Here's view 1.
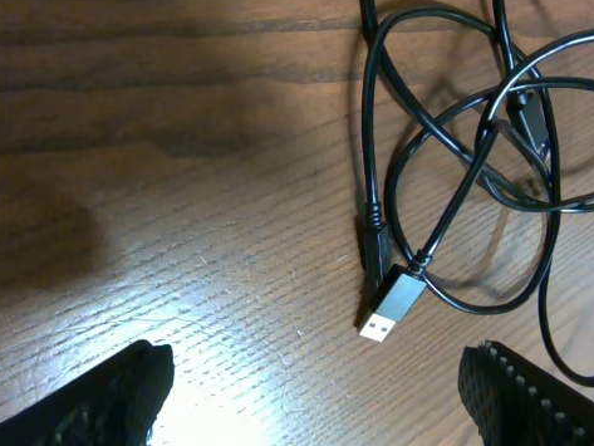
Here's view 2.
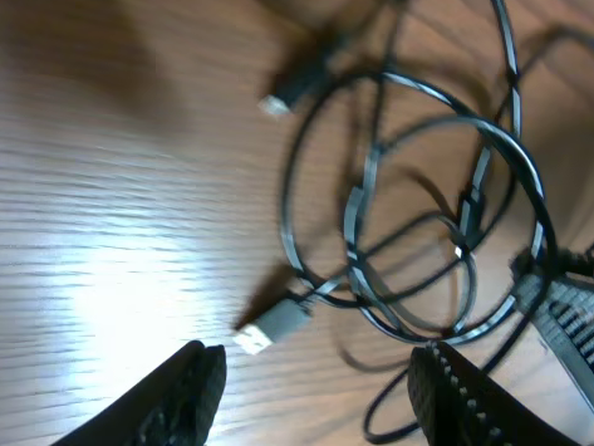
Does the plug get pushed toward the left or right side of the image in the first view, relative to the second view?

Right.

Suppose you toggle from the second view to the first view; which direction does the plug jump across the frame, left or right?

Right.

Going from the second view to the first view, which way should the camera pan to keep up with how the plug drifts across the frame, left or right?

Right.

